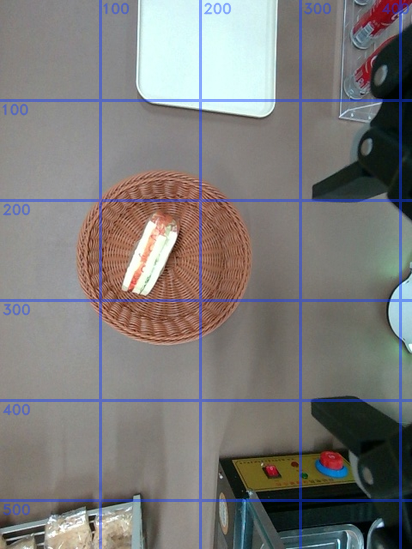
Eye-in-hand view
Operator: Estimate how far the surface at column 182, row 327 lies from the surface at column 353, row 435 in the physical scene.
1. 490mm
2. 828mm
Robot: 1
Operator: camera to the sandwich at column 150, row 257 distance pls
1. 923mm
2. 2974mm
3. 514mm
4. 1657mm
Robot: 3
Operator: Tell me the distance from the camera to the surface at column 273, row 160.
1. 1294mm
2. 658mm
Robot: 2
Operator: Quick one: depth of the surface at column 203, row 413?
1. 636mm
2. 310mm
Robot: 1
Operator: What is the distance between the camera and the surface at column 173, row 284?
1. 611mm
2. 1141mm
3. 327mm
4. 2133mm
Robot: 1
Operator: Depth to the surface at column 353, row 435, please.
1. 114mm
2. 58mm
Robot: 1
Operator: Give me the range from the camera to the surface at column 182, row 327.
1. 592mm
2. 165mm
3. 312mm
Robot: 1
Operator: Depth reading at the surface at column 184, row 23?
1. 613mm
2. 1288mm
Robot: 1
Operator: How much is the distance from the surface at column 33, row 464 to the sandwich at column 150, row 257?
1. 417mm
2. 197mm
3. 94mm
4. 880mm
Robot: 1
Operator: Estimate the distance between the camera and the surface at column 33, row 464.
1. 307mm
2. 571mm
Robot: 2
